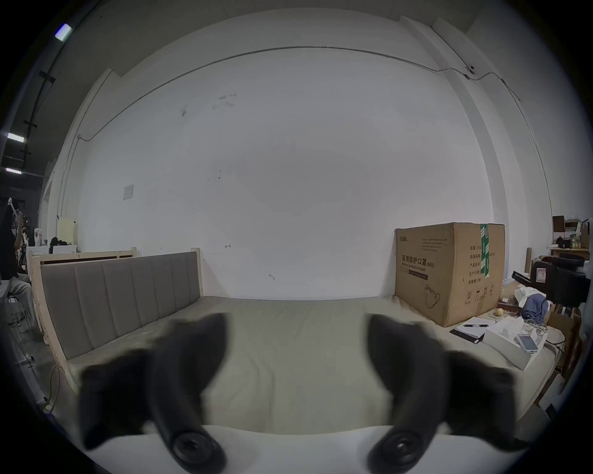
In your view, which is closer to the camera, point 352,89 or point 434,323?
point 434,323

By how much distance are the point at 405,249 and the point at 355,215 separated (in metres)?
0.426

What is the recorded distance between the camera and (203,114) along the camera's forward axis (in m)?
1.293

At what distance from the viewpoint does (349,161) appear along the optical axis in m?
1.208

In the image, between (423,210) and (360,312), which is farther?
(423,210)

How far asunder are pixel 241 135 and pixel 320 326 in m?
1.495

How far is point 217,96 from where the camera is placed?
1.289m

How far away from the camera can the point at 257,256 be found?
1241 mm

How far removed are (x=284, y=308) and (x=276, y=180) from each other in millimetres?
887

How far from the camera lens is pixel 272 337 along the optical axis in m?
0.683

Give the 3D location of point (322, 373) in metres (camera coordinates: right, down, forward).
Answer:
(0.079, 0.427, 0.441)

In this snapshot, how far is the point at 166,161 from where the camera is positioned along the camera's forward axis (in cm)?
131.0

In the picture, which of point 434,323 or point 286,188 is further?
point 286,188

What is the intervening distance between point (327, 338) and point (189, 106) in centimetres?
234.6

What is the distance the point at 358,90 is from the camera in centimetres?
120.0

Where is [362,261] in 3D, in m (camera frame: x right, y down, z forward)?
(0.469, 0.171, 1.196)

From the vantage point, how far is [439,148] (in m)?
1.147

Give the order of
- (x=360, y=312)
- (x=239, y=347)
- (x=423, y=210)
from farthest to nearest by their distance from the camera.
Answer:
(x=423, y=210)
(x=360, y=312)
(x=239, y=347)

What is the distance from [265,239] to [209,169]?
0.771m

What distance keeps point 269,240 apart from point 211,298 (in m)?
0.634

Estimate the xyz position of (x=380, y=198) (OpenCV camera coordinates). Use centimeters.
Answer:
(62.2, -29.2, 119.1)

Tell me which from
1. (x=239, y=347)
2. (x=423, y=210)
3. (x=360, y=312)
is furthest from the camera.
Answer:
(x=423, y=210)

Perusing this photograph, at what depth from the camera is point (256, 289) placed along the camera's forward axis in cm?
123.5
